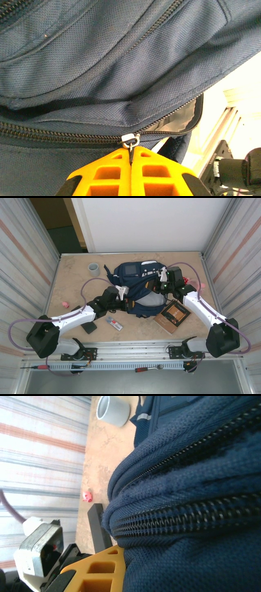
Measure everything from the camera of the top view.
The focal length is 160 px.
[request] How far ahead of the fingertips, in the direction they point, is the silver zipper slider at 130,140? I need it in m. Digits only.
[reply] 0.007
